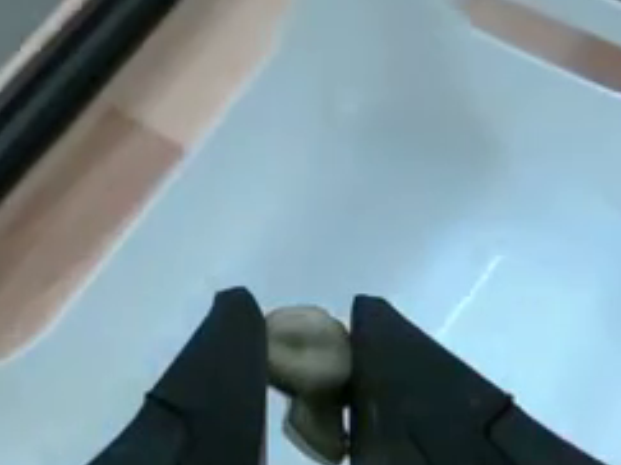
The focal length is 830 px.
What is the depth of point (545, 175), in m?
0.262
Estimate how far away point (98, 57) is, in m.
0.304
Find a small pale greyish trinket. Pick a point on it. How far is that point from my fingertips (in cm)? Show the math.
Where the fingertips would meet: at (309, 336), depth ≈ 11.0 cm
Small pale greyish trinket: at (302, 351), depth ≈ 10.7 cm
Forward = object depth - fingertip depth = 10.7 - 11.0 = -0.3 cm
Right of the fingertips ≈ -0.1 cm
Down from the fingertips ≈ 0.2 cm
Total distance = √(forward² + right² + down²) = √((-0.3)² + (-0.1)² + 0.2²) = 0.4 cm
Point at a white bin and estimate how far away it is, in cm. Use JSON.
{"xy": [481, 236], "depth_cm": 26.4}
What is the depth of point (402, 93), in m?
0.273
